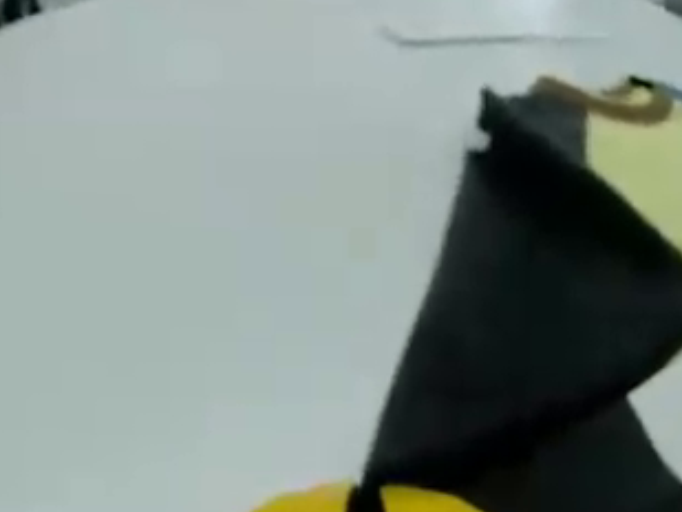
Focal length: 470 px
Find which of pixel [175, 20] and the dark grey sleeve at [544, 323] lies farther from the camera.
I think pixel [175, 20].
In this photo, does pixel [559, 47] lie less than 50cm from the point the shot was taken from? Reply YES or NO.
YES
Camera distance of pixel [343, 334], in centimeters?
It's 15.7cm away.
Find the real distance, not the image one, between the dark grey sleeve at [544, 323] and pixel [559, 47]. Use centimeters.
Somewhere around 35.6cm.
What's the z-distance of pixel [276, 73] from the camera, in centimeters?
Depth: 31.8cm.
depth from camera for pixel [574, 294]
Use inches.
Looks like 6.4in.
